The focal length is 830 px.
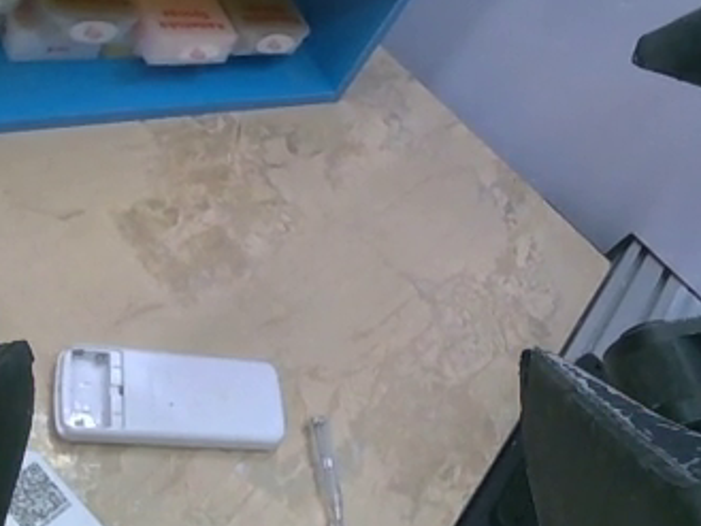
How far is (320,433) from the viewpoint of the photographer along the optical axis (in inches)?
20.77

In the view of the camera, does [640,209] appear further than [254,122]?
Yes

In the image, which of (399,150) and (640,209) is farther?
(640,209)

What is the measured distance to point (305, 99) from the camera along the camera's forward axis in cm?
70.0

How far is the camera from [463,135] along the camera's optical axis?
80.3cm

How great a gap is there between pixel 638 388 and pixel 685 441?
45.1 cm

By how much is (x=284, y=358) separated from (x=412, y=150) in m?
0.280

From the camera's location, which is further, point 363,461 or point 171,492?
point 363,461

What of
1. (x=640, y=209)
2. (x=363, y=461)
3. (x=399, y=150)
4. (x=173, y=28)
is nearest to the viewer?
(x=363, y=461)

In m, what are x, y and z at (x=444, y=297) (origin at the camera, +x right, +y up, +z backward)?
(0.073, -0.026, -0.657)

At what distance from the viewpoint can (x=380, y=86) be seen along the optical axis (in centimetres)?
78.2

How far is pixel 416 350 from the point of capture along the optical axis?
61.1cm

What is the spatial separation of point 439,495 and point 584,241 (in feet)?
1.152

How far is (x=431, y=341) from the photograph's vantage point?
62.2cm

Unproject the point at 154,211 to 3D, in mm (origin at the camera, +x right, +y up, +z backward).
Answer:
(-133, 35, -559)

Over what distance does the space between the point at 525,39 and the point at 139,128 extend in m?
0.395

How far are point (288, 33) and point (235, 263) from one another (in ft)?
0.653

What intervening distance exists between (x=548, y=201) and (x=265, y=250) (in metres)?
0.382

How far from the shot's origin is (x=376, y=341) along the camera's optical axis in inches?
23.40

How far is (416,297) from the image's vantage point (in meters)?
0.642

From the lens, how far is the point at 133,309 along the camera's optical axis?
1.667 ft

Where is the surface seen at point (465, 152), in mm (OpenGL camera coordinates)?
(109, 106, -791)

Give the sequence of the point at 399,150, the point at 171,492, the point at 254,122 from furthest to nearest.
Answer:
1. the point at 399,150
2. the point at 254,122
3. the point at 171,492
